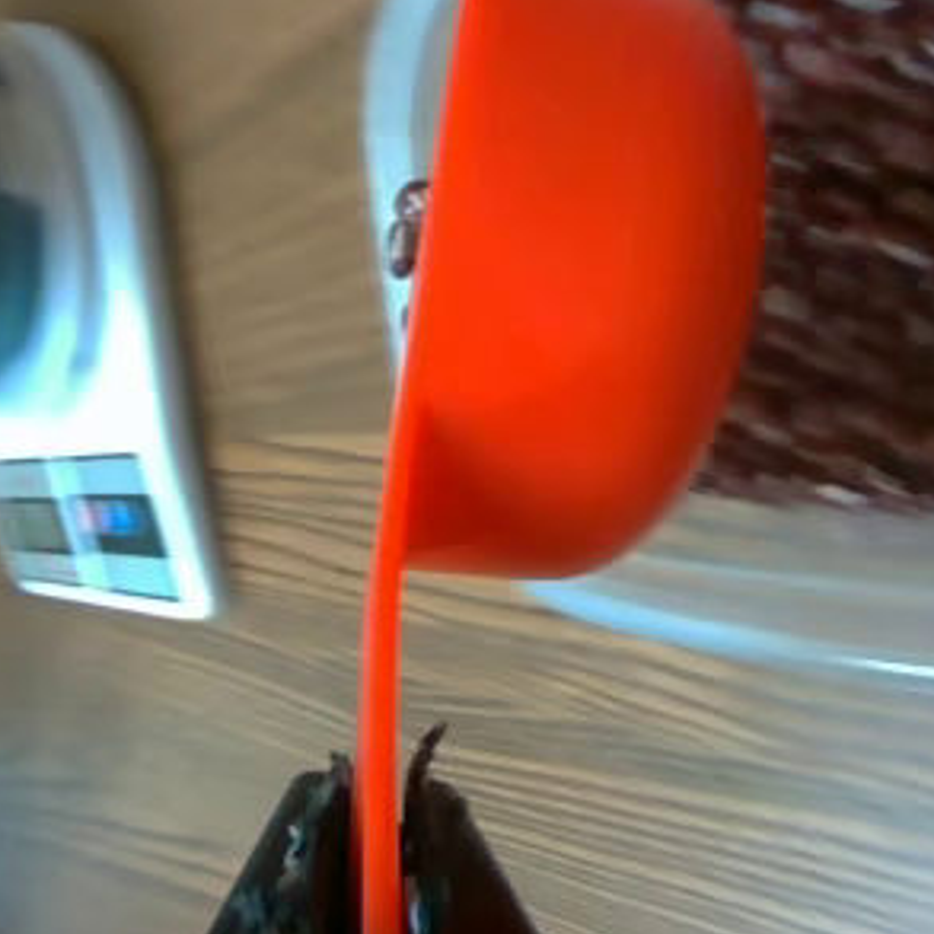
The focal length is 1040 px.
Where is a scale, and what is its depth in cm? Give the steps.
Pixel: (84, 451)
Opposite edges: (11, 23), (112, 607)
Apparent size = sqrt((112 - 11)**2 + (607 - 23)**2) = 593 px
Actual size ~ 21.2 cm
Depth = focal length * actual size / apparent size = 1040 * 21.2 / 593 = 37.2 cm
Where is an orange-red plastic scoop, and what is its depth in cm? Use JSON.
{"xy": [588, 262], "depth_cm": 9.7}
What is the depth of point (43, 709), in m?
0.509
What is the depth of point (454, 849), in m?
0.076
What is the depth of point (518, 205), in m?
0.096
